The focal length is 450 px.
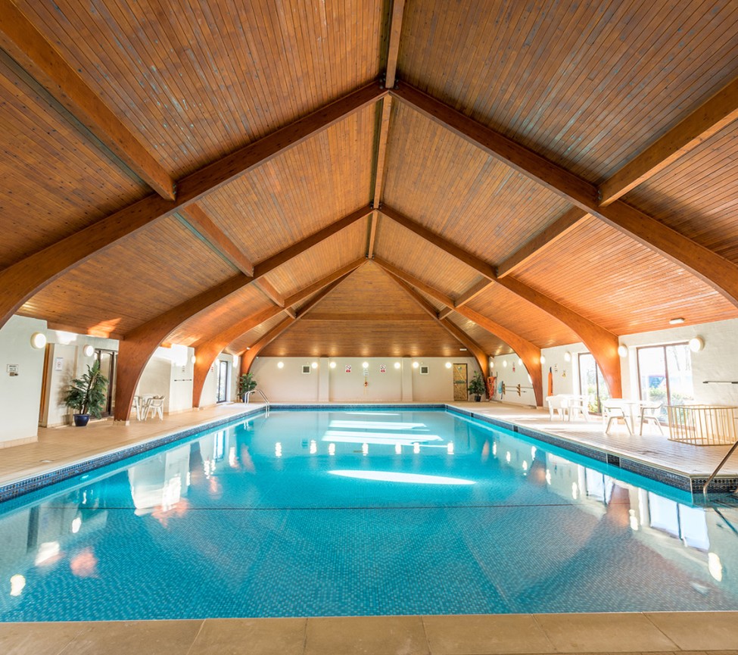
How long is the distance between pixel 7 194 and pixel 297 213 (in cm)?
446

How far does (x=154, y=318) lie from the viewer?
951 centimetres

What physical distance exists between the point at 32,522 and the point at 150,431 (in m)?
4.62

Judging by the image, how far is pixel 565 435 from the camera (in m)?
7.93

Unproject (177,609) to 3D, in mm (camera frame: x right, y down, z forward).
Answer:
(-1059, 1561, 2467)

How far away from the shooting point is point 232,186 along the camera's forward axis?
649cm

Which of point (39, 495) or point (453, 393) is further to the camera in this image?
point (453, 393)

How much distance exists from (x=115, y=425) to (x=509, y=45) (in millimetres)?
9496

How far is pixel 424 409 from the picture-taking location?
16.9m

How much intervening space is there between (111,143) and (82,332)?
5.81 meters

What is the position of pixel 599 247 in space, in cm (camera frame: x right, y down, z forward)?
(362, -126, 700)

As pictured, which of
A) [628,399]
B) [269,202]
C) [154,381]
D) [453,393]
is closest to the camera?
[269,202]

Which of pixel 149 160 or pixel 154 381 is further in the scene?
pixel 154 381

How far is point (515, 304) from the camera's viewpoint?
11.4m

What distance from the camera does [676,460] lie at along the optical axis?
563cm

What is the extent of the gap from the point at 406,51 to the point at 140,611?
567cm

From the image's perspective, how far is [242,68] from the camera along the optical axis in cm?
445

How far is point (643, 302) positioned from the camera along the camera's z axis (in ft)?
26.0

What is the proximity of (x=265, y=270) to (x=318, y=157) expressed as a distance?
3.47 m

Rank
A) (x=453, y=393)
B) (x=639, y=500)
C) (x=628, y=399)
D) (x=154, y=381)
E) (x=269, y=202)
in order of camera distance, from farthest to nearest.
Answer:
(x=453, y=393) → (x=154, y=381) → (x=628, y=399) → (x=269, y=202) → (x=639, y=500)

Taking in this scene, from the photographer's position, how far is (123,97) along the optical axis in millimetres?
4102

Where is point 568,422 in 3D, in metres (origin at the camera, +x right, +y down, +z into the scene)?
(4.54, 2.16, 10.17)

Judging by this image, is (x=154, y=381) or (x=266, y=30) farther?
(x=154, y=381)
